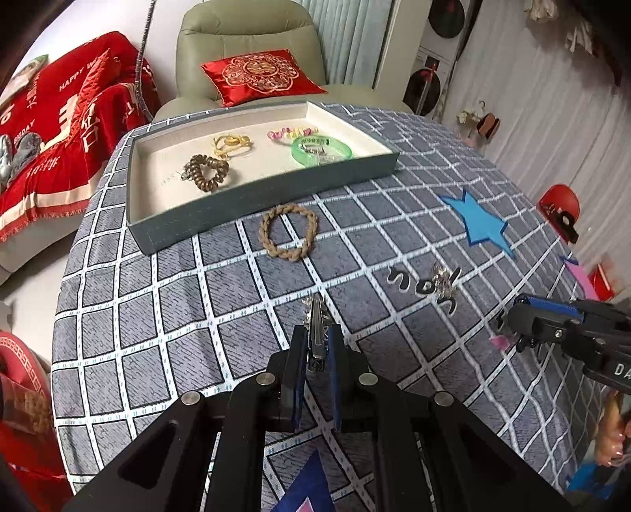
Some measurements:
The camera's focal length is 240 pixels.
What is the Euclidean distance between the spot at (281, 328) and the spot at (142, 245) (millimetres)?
~127 millimetres
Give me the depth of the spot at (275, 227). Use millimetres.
~200 millimetres
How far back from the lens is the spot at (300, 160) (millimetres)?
~257 millimetres
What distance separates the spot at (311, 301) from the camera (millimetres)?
~144 millimetres
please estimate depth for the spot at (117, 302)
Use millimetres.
~137 millimetres
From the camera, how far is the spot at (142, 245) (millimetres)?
~153 millimetres
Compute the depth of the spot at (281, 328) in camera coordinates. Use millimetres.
~149 millimetres
